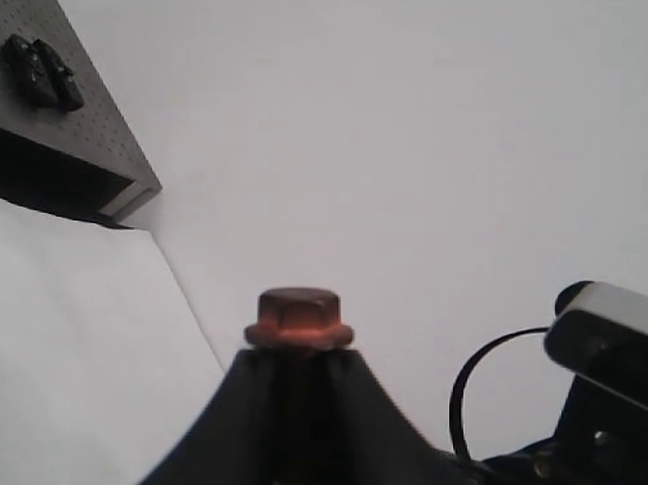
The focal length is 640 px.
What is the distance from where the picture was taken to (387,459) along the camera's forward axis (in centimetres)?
8.0

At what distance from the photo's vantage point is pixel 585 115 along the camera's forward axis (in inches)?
28.56

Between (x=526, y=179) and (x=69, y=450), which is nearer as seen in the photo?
(x=69, y=450)

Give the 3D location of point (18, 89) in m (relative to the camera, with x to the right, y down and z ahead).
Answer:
(-0.323, -0.162, 0.660)

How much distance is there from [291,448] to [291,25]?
2.608 ft

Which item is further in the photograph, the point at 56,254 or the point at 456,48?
the point at 456,48

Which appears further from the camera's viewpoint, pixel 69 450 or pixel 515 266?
pixel 515 266

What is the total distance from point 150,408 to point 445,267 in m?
0.366

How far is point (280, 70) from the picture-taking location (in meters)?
0.836

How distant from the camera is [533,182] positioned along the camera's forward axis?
737 mm

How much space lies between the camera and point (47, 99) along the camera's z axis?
2.177 feet

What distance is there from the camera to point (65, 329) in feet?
1.927

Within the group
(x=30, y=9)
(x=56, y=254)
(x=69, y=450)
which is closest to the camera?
(x=69, y=450)

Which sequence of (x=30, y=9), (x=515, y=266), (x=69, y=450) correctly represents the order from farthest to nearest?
(x=30, y=9)
(x=515, y=266)
(x=69, y=450)

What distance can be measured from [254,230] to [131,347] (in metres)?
0.233

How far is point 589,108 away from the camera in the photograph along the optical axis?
725 mm

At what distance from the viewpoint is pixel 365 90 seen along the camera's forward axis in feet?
2.626

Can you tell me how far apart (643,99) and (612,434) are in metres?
0.620

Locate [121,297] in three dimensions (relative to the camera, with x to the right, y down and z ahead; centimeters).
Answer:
(-23.0, 6.2, 71.7)

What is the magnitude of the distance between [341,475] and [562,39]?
748 mm

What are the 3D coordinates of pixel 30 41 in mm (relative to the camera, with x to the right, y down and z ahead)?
(-358, -245, 760)

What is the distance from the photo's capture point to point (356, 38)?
0.809 m

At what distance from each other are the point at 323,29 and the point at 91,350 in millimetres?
492
